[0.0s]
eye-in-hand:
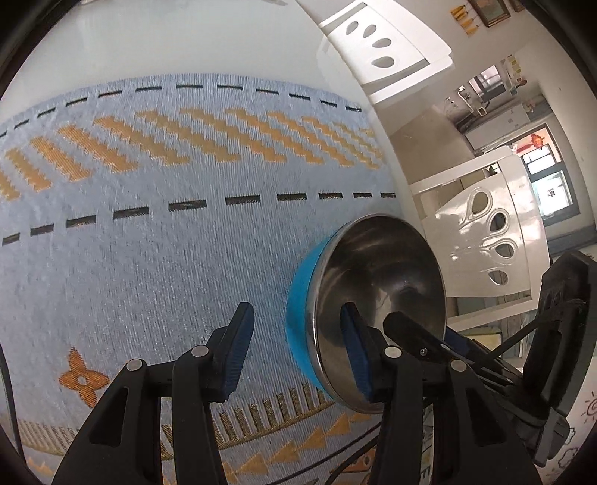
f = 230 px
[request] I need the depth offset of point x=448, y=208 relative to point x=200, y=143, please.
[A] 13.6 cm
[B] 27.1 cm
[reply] [B] 27.1 cm
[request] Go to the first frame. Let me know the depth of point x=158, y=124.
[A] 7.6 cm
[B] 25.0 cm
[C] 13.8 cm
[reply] [C] 13.8 cm
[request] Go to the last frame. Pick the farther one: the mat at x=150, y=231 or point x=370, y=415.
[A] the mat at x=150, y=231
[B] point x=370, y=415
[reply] [B] point x=370, y=415
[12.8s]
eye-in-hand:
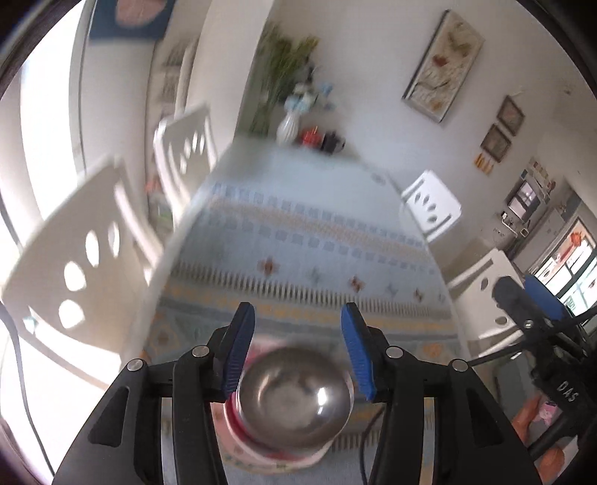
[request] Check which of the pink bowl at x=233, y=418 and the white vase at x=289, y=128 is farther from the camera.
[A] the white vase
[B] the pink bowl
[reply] [A] the white vase
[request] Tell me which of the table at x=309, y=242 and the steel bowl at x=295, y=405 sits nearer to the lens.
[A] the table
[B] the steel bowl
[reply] [B] the steel bowl
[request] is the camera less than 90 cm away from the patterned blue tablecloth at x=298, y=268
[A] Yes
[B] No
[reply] [A] Yes
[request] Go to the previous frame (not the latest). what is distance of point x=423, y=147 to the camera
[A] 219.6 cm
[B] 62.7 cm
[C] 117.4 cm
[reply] [A] 219.6 cm
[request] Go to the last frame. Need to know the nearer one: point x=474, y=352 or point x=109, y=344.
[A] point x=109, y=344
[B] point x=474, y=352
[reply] [A] point x=109, y=344
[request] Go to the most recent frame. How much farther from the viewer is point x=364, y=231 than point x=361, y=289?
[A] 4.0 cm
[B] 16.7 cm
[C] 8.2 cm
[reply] [B] 16.7 cm
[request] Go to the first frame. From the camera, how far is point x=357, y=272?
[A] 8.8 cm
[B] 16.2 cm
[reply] [B] 16.2 cm
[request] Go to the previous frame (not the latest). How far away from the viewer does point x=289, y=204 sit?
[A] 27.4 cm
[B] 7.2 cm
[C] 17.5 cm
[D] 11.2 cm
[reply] [C] 17.5 cm
